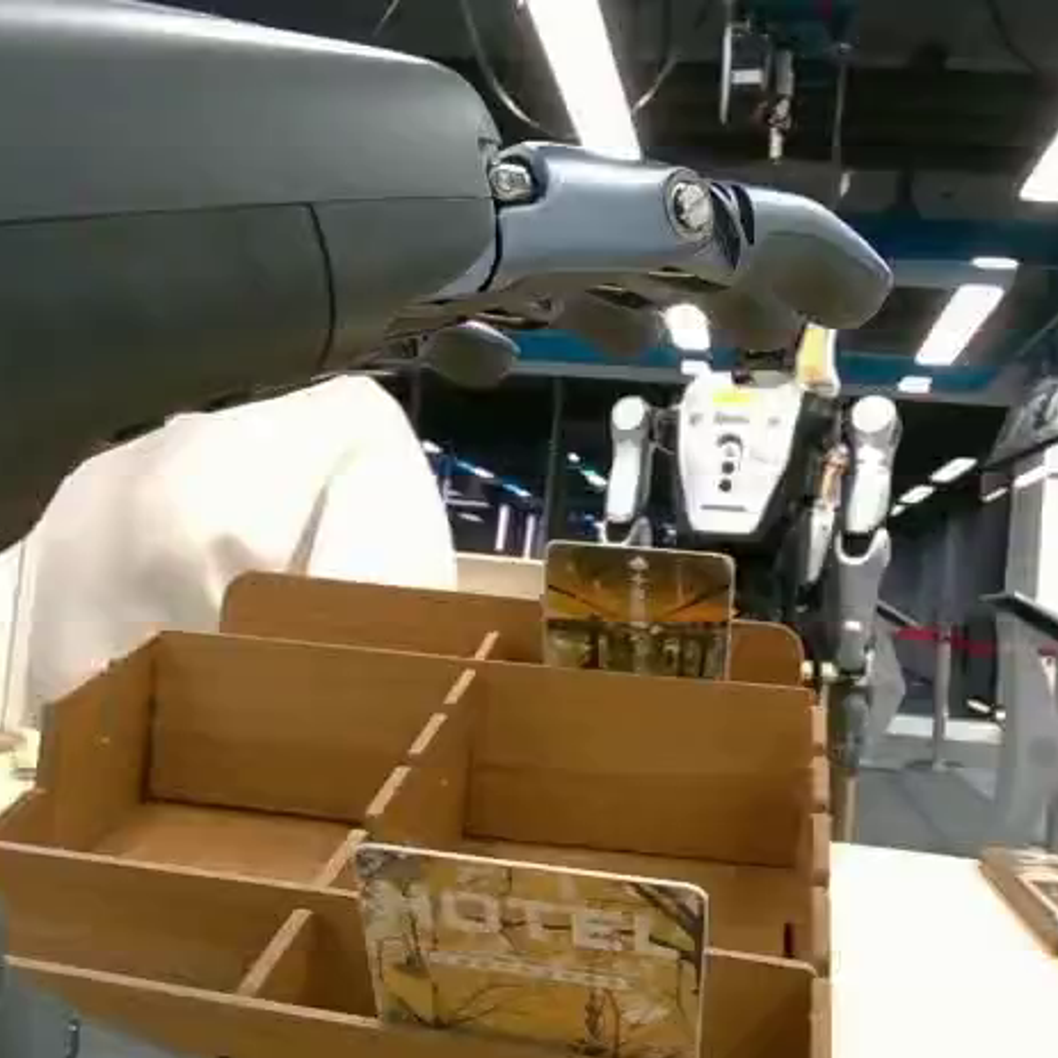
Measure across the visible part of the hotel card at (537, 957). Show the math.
Physical span ≈ 5.3 cm
Edge pixels: (365, 936), (703, 979)
Span in the image = sqrt((703 - 365)^2 + (979 - 936)^2) = 341 px
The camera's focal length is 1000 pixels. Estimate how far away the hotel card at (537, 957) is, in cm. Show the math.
Depth = focal length * physical span / span in the image = 1000 * 5.3 / 341 = 15.5 cm
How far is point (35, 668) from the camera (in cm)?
78.8
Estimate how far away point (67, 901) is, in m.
0.189
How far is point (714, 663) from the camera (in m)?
0.278
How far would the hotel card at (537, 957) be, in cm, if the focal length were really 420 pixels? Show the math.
Depth = focal length * physical span / span in the image = 420 * 5.3 / 341 = 6.5 cm
